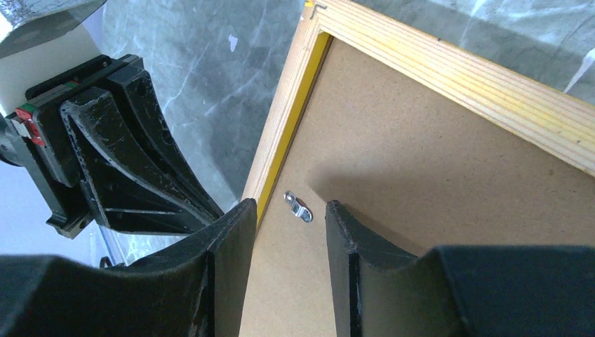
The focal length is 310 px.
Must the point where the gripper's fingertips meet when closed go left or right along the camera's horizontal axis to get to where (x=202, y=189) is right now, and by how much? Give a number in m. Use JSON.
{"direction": "left", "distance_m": 0.061}

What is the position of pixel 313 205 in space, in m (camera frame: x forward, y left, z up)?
(0.168, -0.006, -0.021)

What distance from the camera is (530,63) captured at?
0.100m

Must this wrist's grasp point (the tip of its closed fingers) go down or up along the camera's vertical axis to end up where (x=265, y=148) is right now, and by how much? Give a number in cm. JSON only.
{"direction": "up", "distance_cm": 2.9}

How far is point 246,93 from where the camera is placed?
0.211 m

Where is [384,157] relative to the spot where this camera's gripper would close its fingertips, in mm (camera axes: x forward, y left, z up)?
(-15, -41, 23)

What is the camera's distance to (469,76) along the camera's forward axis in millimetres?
99

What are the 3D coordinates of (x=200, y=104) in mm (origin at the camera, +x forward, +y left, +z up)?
(260, 88, 53)

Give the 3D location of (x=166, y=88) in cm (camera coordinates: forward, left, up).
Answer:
(30.4, 13.7, 7.9)

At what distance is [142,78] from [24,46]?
5.0 cm

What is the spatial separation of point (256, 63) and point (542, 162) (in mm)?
163

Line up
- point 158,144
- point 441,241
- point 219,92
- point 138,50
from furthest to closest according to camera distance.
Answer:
point 138,50
point 219,92
point 158,144
point 441,241

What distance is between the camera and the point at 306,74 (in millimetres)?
152

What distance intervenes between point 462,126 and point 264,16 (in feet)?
0.449

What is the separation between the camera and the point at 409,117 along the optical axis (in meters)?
0.124

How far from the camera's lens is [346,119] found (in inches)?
5.73

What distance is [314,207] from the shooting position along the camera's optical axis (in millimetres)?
167

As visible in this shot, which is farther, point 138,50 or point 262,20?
point 138,50

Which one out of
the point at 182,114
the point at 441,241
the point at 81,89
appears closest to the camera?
the point at 441,241

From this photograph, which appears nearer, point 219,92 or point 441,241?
point 441,241

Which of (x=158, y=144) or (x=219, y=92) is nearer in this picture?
(x=158, y=144)

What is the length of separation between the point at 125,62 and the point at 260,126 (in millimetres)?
86

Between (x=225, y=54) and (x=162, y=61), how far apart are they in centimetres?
11.7

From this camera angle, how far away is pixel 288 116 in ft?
0.533

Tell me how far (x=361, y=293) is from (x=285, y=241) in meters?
0.132

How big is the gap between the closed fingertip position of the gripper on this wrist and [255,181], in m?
0.046

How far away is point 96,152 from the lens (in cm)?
16.6
